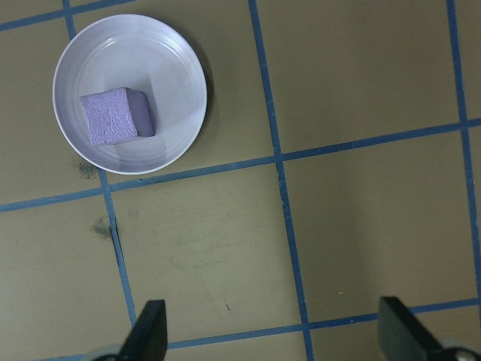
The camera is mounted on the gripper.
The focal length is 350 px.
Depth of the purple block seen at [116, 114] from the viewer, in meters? 0.400 meters
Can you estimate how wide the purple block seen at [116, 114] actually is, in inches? 3.1 inches
